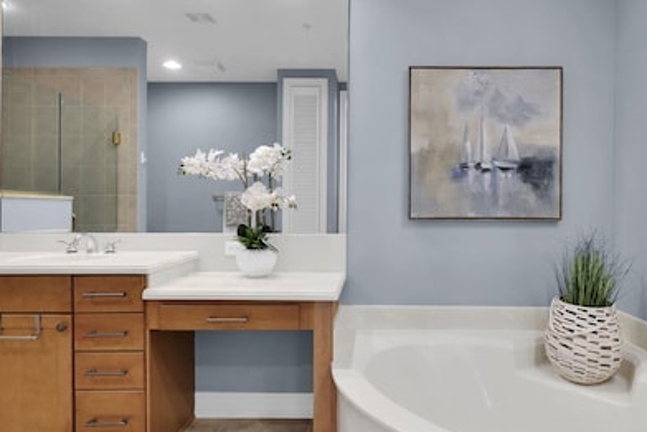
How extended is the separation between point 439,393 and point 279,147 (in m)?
1.41

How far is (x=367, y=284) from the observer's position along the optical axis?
2.47m

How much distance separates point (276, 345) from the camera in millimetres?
2691

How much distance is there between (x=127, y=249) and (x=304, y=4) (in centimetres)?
158

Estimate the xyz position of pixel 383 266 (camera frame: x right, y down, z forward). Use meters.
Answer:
(0.31, 0.26, 2.46)

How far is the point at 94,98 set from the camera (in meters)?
2.61

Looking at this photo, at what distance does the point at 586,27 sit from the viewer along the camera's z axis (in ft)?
7.60

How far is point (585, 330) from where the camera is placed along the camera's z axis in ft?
6.18

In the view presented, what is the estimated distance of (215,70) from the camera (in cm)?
255

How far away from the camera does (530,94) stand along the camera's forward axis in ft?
7.66

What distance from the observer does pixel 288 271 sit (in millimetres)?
2569

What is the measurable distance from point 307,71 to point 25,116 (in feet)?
4.93

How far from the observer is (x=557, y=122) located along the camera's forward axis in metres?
2.33

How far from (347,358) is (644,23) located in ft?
6.41

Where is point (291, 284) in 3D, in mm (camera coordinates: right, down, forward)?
(-143, 312, 2228)

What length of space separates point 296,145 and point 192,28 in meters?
0.81

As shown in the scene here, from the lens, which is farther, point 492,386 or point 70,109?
point 70,109

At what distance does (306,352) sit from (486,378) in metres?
0.98

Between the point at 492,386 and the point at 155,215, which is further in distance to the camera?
the point at 155,215

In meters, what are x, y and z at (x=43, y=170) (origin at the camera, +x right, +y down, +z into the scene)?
(-1.47, -0.24, 2.64)
